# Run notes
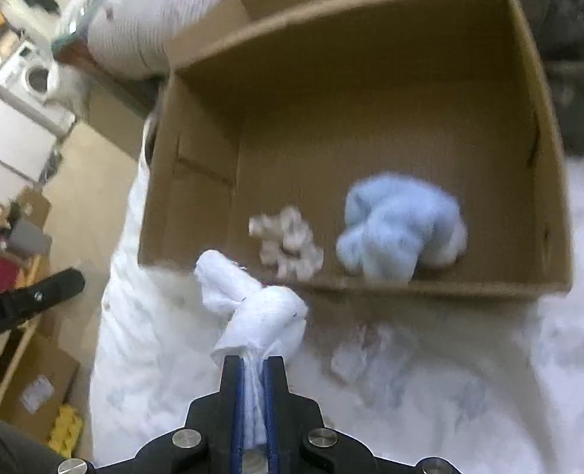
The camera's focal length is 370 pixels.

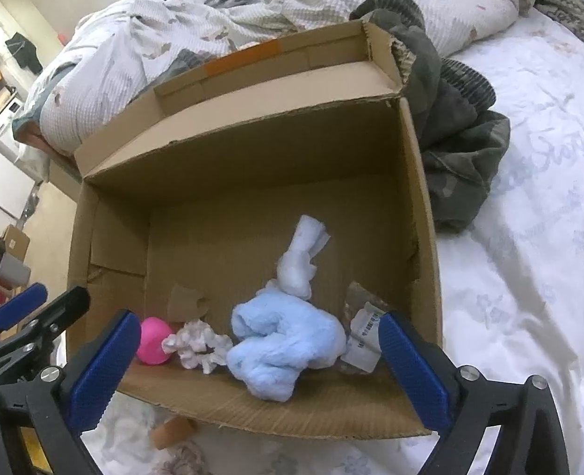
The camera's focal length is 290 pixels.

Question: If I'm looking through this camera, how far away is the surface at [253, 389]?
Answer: 0.161 metres, roughly.

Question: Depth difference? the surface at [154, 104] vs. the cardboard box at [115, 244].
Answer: The surface at [154, 104] sits 0.071 metres further back.

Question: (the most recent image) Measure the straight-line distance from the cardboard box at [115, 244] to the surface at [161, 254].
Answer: Around 0.055 metres, point to point.

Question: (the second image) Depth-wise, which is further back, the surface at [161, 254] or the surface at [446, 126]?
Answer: I think the surface at [161, 254].

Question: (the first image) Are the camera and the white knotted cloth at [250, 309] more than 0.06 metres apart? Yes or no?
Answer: Yes.

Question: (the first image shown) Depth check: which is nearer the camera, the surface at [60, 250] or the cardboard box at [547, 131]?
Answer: The cardboard box at [547, 131] is the nearer one.

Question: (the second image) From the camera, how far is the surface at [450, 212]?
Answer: Maybe 0.217 metres.

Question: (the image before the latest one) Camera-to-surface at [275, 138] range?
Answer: Somewhere near 0.349 metres.

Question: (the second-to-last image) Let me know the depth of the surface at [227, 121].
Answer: The surface at [227, 121] sits about 0.354 metres away.

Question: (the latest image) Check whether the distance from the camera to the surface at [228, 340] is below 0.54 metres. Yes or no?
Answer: Yes.

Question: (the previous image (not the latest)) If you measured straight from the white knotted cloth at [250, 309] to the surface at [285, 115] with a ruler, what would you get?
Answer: About 0.264 metres apart.

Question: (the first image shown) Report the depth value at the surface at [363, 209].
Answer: Around 0.244 metres.

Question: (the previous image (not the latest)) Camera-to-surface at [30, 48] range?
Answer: About 2.157 metres from the camera.

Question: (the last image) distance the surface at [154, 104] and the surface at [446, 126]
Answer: Best guess: 0.350 metres.

